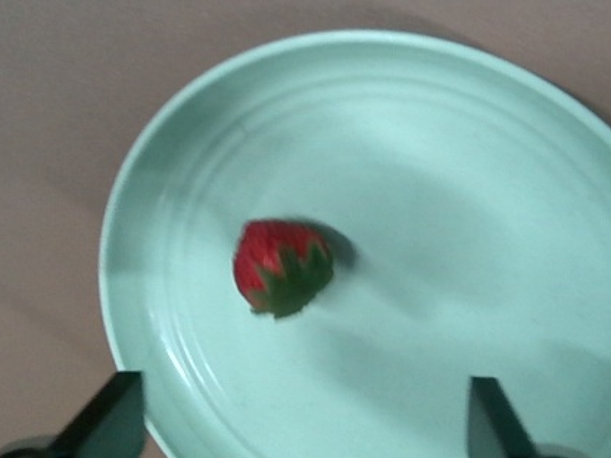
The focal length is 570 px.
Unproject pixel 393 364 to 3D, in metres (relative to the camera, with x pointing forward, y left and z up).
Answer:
(0.207, -0.032, -0.049)

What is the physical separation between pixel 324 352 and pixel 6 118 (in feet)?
0.529

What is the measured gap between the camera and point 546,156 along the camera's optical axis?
0.157 m

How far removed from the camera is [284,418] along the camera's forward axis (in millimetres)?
233

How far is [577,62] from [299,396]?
155 mm

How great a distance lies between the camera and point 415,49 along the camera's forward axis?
0.481 ft

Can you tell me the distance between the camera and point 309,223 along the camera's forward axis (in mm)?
200

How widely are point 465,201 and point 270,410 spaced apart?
0.118 metres

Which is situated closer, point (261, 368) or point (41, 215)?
point (261, 368)

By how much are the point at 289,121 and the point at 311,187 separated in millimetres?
24

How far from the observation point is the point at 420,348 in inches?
7.90

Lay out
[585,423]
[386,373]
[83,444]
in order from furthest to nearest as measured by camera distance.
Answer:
1. [386,373]
2. [585,423]
3. [83,444]

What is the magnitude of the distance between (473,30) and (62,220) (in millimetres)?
182

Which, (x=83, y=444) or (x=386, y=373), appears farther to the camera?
(x=386, y=373)

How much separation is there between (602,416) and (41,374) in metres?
0.247

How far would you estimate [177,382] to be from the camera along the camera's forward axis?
0.234 meters

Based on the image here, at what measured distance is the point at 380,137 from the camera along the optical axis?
0.179 meters

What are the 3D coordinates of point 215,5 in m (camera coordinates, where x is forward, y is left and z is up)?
(0.189, 0.030, 0.075)

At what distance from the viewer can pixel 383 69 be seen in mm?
163

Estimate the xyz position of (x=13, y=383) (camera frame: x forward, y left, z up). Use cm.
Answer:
(29.8, 14.5, -7.7)

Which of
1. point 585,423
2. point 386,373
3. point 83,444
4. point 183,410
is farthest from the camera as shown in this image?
point 183,410

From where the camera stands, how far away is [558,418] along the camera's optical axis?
18.7 cm
